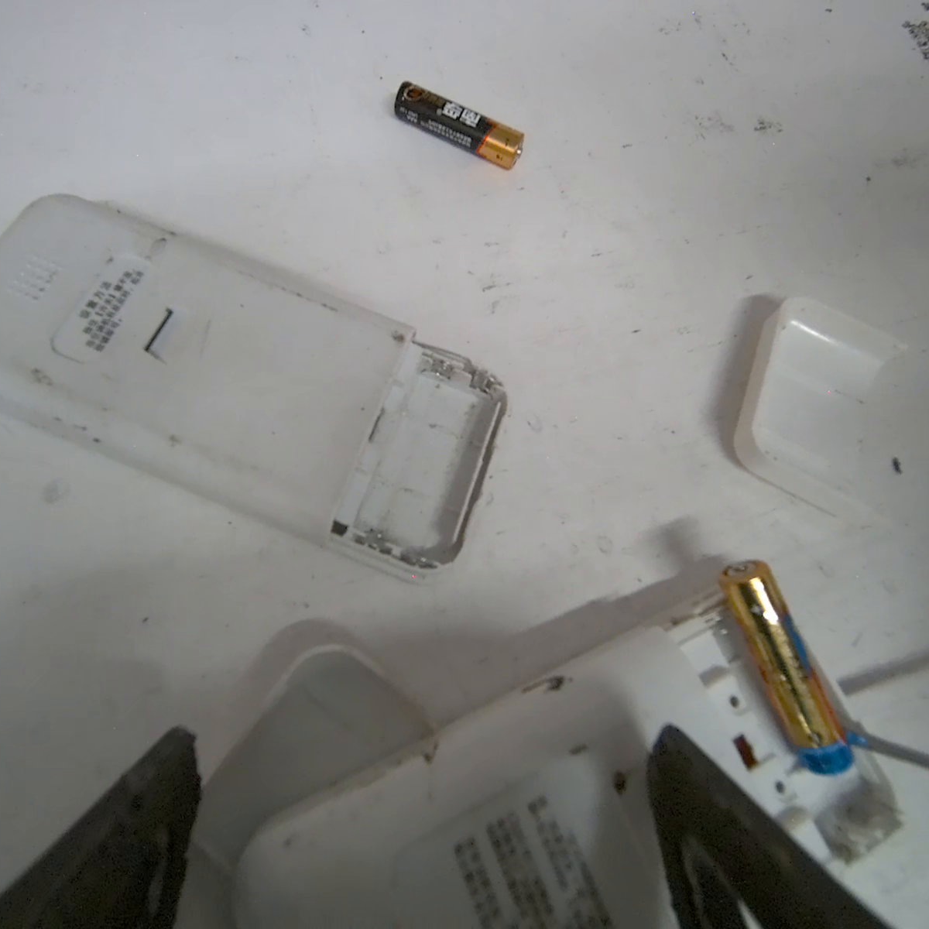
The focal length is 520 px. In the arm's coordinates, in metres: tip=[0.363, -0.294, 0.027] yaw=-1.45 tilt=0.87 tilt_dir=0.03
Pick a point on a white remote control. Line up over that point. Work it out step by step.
White remote control: pixel (491, 811)
Going straight down, the gripper lands at: (411, 751)
Error right in the picture ≈ 0.014 m
Error up in the picture ≈ -0.009 m
Picture right, in the arm's axes = (cos(yaw), sin(yaw)) = (cos(-1.45), sin(-1.45)) = (0.121, -0.993)
Picture up, in the arm's axes = (-sin(yaw), cos(yaw)) = (0.993, 0.121)
Move = error right × picture right + error up × picture up = 0.014 × (0.121, -0.993) + (-0.009) × (0.993, 0.121) = (-0.007, -0.015) m
New position = tip + move = (0.363, -0.294) + (-0.007, -0.015) = (0.356, -0.309) m
Length of the move = √((-0.007)² + (-0.015)²) = 0.017 m
Lined up before the move (within 0.02 m)? 0.017 < 0.02, so yes
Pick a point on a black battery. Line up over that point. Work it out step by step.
Black battery: pixel (457, 125)
Going straight down, the gripper lands at: (411, 751)
Error right in the picture ≈ 0.015 m
Error up in the picture ≈ 0.164 m
Picture right, in the arm's axes = (cos(yaw), sin(yaw)) = (cos(-1.45), sin(-1.45)) = (0.121, -0.993)
Picture up, in the arm's axes = (-sin(yaw), cos(yaw)) = (0.993, 0.121)
Move = error right × picture right + error up × picture up = 0.015 × (0.121, -0.993) + 0.164 × (0.993, 0.121) = (0.165, 0.005) m
New position = tip + move = (0.363, -0.294) + (0.165, 0.005) = (0.528, -0.289) m
Length of the move = √(0.165² + 0.005²) = 0.165 m
Lined up before the move (within 0.02 m)? 0.165 ≥ 0.02, so no
